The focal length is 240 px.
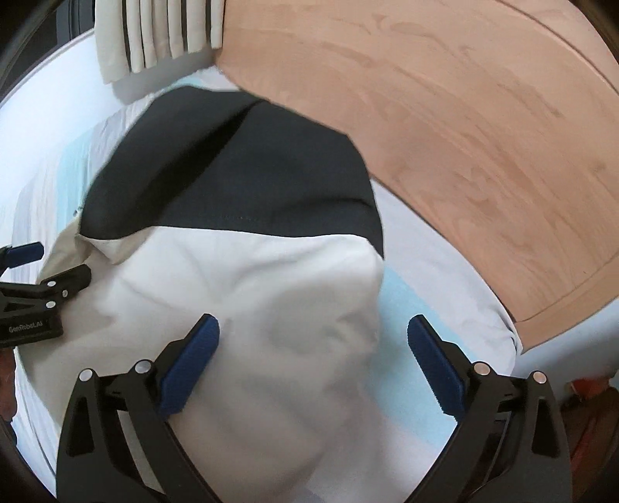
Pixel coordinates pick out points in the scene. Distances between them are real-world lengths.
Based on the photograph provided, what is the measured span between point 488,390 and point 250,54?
0.740 metres

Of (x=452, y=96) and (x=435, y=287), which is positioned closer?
(x=452, y=96)

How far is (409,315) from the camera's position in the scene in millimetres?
311

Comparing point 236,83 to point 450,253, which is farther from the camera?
point 236,83

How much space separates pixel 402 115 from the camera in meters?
0.288

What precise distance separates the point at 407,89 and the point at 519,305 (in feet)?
1.177

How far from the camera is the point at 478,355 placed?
283 mm

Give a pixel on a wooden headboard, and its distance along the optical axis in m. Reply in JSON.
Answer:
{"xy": [464, 136], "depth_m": 0.233}

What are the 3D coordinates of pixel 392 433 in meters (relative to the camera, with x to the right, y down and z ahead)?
(0.091, 0.226, 0.228)

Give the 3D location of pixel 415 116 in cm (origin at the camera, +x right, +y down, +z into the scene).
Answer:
(13.2, -18.8, 27.3)

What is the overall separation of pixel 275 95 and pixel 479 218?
0.496 metres

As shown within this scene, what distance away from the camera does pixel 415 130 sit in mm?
287

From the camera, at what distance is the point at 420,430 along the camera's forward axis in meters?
0.230

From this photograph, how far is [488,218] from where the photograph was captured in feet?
0.869

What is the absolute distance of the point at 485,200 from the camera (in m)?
0.256

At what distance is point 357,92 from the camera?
1.042 feet

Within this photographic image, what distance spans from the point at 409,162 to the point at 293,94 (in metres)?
0.289

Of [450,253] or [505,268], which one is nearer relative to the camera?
[505,268]
